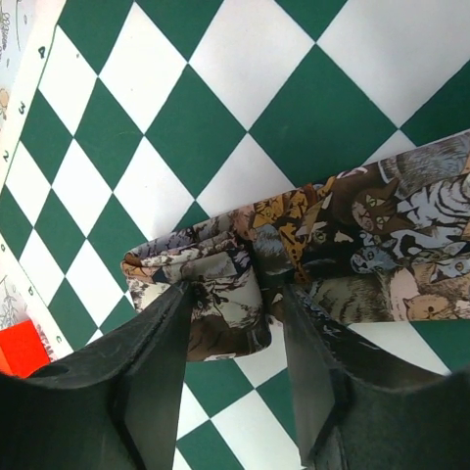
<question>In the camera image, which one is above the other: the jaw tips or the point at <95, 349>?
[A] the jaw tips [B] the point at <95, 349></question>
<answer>A</answer>
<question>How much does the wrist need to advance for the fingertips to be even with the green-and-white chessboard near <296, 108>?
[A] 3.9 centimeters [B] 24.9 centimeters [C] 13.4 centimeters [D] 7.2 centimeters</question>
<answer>A</answer>
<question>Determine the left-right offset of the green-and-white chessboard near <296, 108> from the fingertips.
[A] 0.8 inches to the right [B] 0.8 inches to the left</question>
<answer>A</answer>
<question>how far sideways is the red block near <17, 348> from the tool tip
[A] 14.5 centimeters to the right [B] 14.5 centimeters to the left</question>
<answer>B</answer>
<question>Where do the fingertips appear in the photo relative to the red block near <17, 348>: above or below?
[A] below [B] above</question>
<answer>B</answer>
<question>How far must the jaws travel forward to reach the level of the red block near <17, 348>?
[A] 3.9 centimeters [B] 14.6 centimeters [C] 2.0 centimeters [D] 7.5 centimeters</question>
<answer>A</answer>
